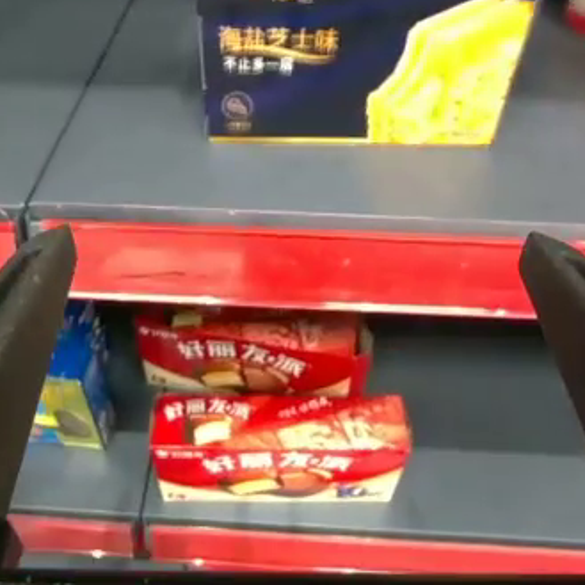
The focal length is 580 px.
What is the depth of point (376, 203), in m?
0.284
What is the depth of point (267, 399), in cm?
53.5
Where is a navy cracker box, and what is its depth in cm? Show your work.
Pixel: (363, 36)
Endpoints: (201, 45), (523, 45)
Span in the image = 523 - 201 = 322 px
Actual span ≈ 15.4 cm
Depth = focal length × actual span / span in the image = 580 × 15.4 / 322 = 27.7 cm
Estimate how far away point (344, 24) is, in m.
0.268
